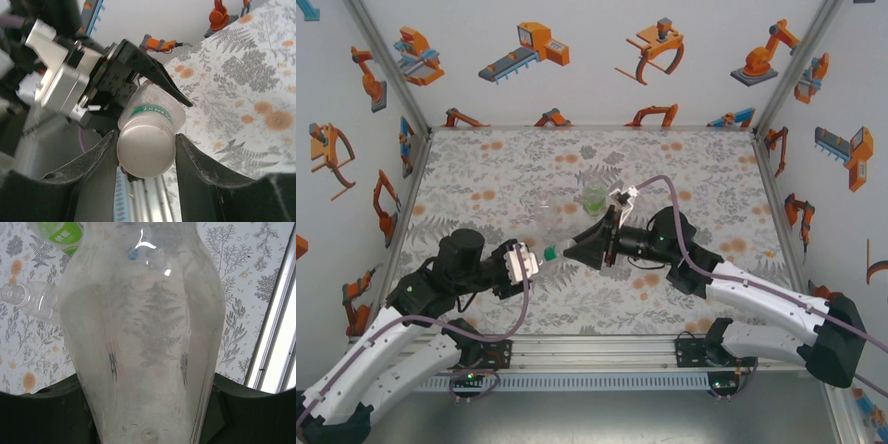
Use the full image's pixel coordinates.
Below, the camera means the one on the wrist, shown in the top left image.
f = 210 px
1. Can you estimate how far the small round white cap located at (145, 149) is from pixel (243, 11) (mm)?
My estimate is 735 mm.
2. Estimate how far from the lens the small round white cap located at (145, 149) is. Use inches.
I'd say 5.3 in.
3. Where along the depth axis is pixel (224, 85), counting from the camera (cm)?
Depth: 51.6 cm.
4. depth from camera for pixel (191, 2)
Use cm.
64.6 cm or so.
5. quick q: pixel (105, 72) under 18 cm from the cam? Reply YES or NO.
NO
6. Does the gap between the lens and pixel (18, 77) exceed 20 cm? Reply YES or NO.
YES
